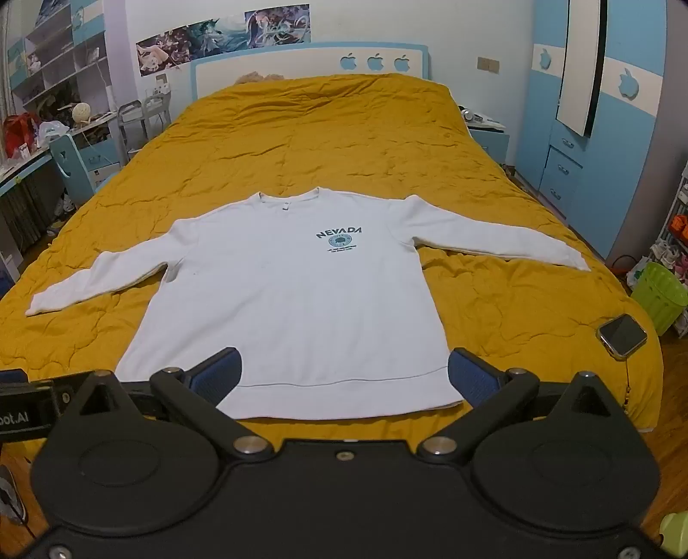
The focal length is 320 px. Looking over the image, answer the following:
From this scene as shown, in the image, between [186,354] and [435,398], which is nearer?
[435,398]

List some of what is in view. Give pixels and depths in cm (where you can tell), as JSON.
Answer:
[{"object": "headboard", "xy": [310, 65], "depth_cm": 159.4}, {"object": "green basket", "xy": [660, 297]}, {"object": "smartwatch", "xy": [622, 336]}, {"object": "yellow quilt", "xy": [495, 301], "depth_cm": 47.6}]

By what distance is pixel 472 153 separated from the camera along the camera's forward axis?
110.3 cm

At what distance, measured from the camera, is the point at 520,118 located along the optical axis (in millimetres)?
1878

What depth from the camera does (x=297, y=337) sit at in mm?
421

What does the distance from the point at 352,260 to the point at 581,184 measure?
168.0 cm

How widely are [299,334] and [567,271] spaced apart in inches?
20.47

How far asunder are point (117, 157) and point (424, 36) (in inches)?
80.49

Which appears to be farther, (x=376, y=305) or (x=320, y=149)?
(x=320, y=149)

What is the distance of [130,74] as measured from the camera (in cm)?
144.6

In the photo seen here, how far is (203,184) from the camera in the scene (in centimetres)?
87.1

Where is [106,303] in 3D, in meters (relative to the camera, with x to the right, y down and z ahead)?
(-0.446, 0.040, 0.477)

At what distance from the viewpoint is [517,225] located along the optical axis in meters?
0.67

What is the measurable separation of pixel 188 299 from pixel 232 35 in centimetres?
186.2

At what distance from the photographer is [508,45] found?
1.53m

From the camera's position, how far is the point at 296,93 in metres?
1.43

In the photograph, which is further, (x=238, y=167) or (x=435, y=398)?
(x=238, y=167)

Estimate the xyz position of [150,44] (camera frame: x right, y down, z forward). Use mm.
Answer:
(-1284, -1557, 1369)
